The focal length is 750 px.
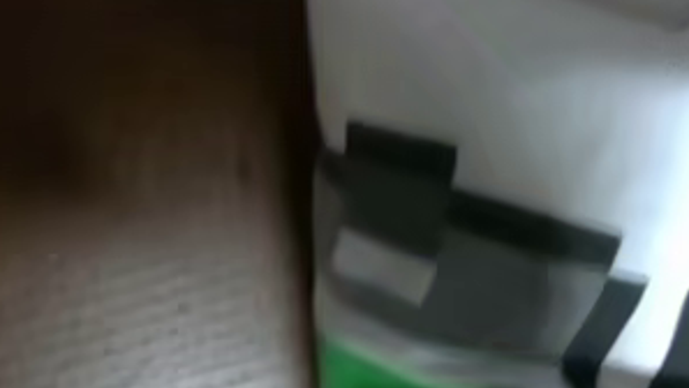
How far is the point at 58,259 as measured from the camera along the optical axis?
0.14 m

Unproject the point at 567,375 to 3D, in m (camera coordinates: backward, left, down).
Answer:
(-0.125, -0.038, 0.031)

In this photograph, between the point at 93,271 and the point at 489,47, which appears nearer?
the point at 489,47

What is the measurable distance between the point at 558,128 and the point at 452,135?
17mm

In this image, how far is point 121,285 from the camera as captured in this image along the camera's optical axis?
0.468 feet

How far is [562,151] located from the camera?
0.392ft

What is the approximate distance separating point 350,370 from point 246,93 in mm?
55

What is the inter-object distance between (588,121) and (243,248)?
6.9 centimetres

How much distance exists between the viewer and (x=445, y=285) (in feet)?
0.41

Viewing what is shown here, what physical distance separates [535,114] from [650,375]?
5.0 centimetres

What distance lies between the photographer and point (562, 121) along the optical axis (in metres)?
0.12

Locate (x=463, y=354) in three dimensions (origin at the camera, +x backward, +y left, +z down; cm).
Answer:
(-12.6, -2.0, 2.7)

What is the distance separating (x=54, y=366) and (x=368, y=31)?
0.275ft

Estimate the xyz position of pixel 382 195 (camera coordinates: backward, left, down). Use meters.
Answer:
(-0.128, -0.007, 0.000)

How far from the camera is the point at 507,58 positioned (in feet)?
0.39

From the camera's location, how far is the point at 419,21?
4.88 inches

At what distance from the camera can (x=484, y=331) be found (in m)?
0.12

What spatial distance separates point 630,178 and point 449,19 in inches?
1.54

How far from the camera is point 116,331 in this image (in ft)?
0.47

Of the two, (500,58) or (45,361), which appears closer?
(500,58)
